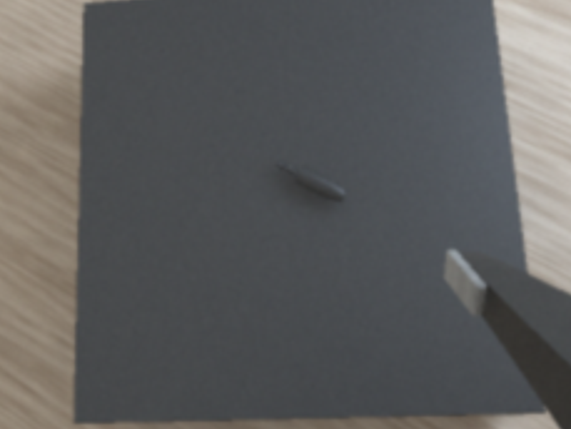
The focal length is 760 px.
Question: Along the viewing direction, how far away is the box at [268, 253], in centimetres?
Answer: approximately 41.1 centimetres

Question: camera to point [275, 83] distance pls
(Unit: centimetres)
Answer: approximately 43.4 centimetres

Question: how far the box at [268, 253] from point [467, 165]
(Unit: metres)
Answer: approximately 0.116 metres

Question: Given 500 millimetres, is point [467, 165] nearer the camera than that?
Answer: yes

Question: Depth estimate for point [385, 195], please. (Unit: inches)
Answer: approximately 16.3 inches

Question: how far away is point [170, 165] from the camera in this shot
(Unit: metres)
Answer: approximately 0.427 metres

